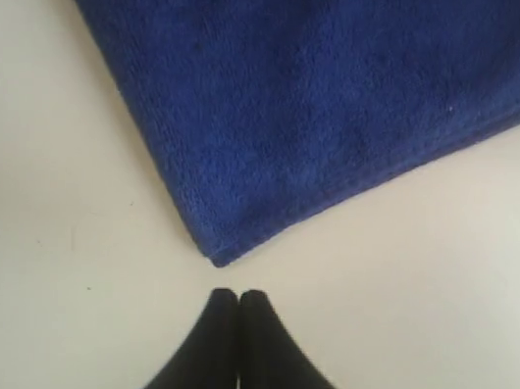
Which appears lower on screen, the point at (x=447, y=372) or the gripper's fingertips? the point at (x=447, y=372)
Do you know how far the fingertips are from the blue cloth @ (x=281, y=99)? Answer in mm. 77
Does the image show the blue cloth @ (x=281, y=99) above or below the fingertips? above
